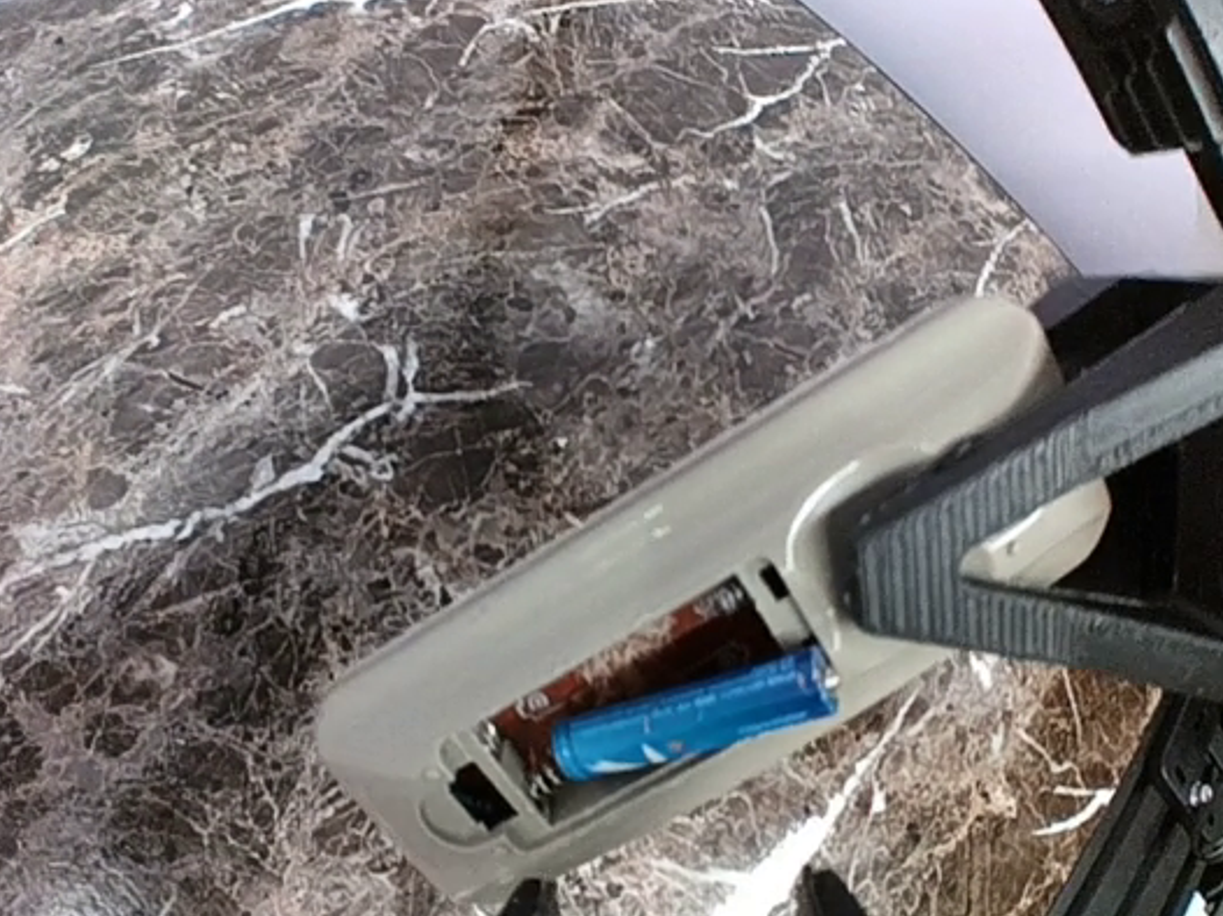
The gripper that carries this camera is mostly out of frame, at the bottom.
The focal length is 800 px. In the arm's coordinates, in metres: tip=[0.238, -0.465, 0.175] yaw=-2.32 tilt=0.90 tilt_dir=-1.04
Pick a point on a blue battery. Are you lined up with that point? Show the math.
Blue battery: pixel (705, 717)
Going straight down, the gripper lands at: (505, 859)
Error right in the image ≈ 0.005 m
Error up in the image ≈ 0.027 m
Image right, in the arm's axes = (cos(yaw), sin(yaw)) = (cos(-2.32), sin(-2.32)) = (-0.681, -0.732)
Image up, in the arm's axes = (-sin(yaw), cos(yaw)) = (0.732, -0.681)
Move = error right × image right + error up × image up = 0.005 × (-0.681, -0.732) + 0.027 × (0.732, -0.681) = (0.016, -0.022) m
New position = tip + move = (0.238, -0.465) + (0.016, -0.022) = (0.254, -0.487) m
Length of the move = √(0.016² + (-0.022)²) = 0.027 m
Lined up (within 0.02 m)? 0.027 ≥ 0.02, so no
